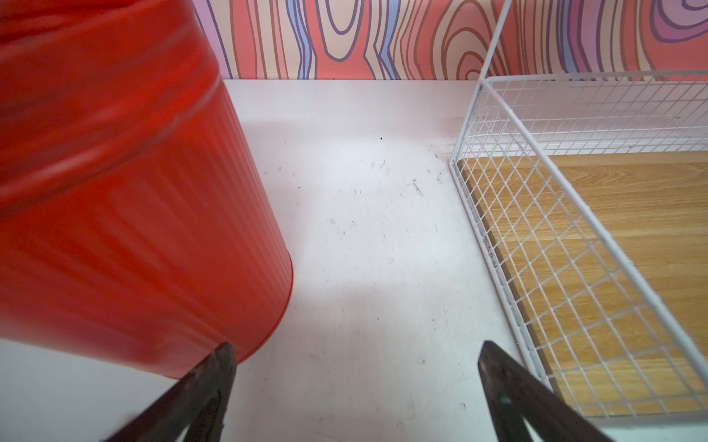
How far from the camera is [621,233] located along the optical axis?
0.623ft

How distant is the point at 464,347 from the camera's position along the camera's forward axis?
15.5 centimetres

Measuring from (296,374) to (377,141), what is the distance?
0.725 ft

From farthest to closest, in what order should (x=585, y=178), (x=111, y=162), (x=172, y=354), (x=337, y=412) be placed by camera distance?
(x=585, y=178), (x=337, y=412), (x=172, y=354), (x=111, y=162)

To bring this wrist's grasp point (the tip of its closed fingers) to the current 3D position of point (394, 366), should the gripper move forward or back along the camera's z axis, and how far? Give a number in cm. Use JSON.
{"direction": "forward", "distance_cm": 5.6}

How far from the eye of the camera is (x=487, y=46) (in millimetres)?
370

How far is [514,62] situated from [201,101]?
18.36 inches

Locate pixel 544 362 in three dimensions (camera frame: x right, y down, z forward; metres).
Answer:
(0.106, 0.077, 0.140)

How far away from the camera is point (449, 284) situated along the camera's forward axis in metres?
0.179

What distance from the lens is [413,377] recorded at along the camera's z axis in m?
0.146

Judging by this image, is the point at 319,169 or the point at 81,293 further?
the point at 319,169

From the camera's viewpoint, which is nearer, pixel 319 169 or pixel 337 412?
pixel 337 412

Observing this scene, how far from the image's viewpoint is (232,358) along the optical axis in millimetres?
95

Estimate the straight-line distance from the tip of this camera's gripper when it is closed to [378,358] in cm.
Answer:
6.7

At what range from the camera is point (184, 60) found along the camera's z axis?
67 mm

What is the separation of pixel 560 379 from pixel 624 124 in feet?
1.041

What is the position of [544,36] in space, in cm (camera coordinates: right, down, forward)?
(27.4, -24.7, 35.9)

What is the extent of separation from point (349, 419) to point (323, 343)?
40mm

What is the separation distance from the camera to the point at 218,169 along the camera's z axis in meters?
0.086

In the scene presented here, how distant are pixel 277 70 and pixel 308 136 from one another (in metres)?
0.187

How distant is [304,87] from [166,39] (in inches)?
12.64

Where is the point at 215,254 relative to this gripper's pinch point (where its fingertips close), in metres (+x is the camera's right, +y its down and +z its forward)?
(-0.054, -0.037, 0.002)

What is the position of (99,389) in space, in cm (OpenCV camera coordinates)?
(-15.0, 9.4, 14.4)

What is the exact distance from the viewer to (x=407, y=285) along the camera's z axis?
0.589 ft

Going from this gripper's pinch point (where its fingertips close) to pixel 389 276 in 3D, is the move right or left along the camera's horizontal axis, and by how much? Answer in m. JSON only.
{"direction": "right", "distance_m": 0.025}

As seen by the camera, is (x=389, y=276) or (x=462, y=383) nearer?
(x=462, y=383)

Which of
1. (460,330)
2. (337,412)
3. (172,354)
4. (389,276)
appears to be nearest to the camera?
(172,354)
